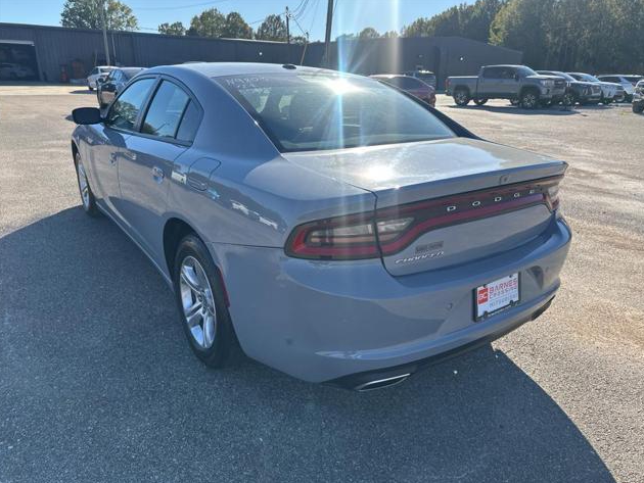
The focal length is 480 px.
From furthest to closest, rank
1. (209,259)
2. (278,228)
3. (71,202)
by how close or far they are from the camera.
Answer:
(71,202)
(209,259)
(278,228)

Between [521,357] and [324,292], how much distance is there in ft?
5.51

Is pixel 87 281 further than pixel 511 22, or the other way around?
pixel 511 22

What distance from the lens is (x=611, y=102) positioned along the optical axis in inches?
1153

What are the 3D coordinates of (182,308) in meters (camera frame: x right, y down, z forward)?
(-0.85, 0.41, 2.96)

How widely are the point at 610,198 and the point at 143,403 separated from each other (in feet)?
22.1

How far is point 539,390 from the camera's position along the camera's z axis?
267cm

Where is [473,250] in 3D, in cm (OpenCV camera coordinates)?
(69, 4, 222)

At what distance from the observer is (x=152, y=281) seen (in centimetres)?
389

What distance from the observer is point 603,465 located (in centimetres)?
218

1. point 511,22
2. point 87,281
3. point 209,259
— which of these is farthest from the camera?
point 511,22

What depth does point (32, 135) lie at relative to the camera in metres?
11.6

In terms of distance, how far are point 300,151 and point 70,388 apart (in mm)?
1766

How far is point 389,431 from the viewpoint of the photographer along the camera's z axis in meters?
2.38

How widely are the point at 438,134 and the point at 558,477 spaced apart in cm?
201

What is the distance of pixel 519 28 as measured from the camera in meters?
59.0

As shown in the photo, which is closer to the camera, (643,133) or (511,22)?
(643,133)

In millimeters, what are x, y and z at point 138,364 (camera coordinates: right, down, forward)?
(-1073, 717, 2831)

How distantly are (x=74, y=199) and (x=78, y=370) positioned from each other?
13.2ft

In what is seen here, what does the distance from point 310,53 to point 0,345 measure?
5525 cm

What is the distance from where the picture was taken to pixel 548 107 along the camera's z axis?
24.5 m

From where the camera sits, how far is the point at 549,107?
24.6 meters

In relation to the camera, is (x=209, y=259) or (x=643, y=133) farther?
(x=643, y=133)
